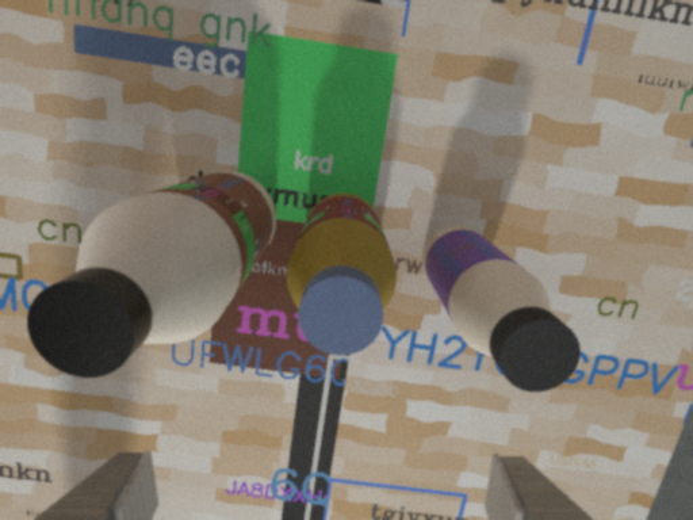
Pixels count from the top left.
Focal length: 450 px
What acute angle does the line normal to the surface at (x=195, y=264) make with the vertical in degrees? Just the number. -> 64
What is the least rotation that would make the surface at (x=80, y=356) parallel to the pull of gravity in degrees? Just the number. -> 90
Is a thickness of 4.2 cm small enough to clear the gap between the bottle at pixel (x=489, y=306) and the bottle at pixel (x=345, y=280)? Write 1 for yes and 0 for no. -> 0
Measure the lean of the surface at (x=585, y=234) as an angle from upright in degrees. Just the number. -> 90
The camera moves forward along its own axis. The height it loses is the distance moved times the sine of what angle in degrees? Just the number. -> 74
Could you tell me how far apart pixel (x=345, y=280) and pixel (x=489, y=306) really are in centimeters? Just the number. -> 7.0
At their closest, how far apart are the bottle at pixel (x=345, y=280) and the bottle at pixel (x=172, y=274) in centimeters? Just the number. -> 1.9
